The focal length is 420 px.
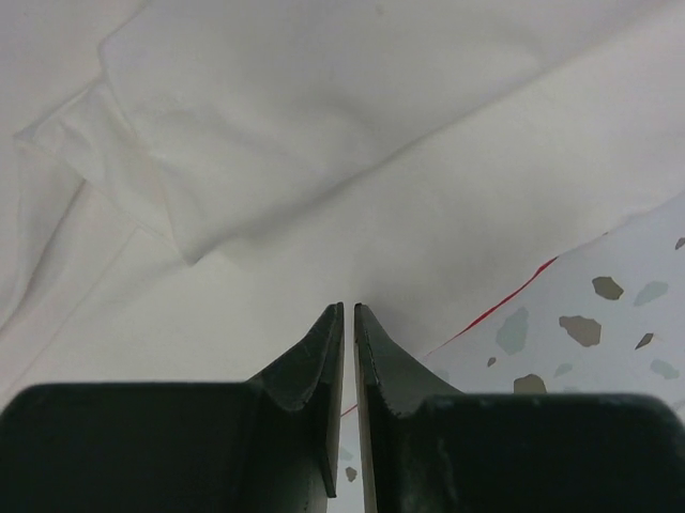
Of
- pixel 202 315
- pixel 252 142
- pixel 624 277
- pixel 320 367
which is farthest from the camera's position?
pixel 202 315

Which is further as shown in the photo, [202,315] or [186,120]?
[202,315]

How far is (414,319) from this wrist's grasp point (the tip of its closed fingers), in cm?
4.2

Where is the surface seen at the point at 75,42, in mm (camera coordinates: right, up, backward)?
(-98, 79, -148)

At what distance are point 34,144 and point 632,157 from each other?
0.221 m

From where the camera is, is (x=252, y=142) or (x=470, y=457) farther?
(x=252, y=142)

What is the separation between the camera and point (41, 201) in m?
0.172

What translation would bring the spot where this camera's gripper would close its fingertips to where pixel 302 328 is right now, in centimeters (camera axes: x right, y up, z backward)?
(-2.0, -1.1, -3.6)

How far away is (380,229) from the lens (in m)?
0.166

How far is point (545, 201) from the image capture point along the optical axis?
157 mm

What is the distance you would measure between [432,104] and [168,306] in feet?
0.455

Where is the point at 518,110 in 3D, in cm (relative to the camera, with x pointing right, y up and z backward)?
(5.9, 5.4, -14.7)

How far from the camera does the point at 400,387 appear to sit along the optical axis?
0.254ft

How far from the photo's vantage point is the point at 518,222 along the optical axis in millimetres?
160

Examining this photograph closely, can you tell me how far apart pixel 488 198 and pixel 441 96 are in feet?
0.135

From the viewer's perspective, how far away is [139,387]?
0.034 meters

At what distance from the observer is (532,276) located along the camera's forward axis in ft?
0.553

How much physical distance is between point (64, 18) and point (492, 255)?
178 millimetres

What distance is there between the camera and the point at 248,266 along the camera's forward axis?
17.6 cm

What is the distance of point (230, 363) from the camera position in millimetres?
195

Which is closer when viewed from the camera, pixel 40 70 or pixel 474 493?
pixel 474 493

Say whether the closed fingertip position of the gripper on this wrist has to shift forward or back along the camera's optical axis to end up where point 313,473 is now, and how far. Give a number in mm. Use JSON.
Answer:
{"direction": "back", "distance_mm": 91}

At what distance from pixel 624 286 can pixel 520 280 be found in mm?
41

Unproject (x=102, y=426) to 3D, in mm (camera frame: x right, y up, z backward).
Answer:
(-19, -13, -32)

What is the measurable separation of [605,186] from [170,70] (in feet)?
0.524

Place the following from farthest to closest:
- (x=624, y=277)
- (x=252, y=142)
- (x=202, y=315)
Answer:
(x=202, y=315) > (x=624, y=277) > (x=252, y=142)

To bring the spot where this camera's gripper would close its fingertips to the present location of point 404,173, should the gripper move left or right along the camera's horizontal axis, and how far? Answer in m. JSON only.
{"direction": "right", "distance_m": 0.021}
